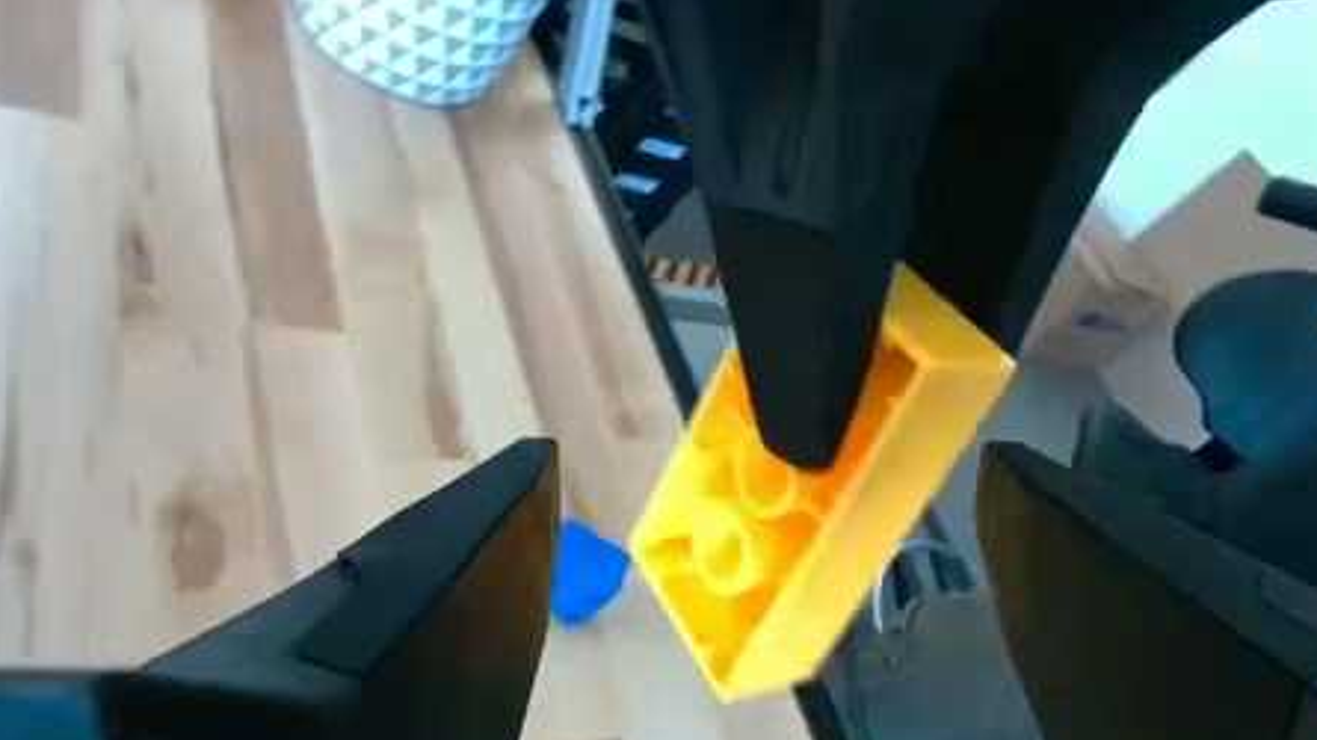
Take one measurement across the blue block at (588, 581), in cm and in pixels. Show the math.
Physical span ~ 3.6 cm
Edge pixels: (581, 623), (596, 535)
Span in the image = sqrt((596 - 581)**2 + (623 - 535)**2) = 89 px
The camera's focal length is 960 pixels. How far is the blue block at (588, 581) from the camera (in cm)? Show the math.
Distance from the camera = focal length * physical span / span in the image = 960 * 3.6 / 89 = 38.8 cm
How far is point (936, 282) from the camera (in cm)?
15.5
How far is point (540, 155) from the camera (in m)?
0.591
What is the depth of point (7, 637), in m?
0.272
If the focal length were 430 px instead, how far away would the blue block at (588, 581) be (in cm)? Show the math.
Distance from the camera = focal length * physical span / span in the image = 430 * 3.6 / 89 = 17.4 cm
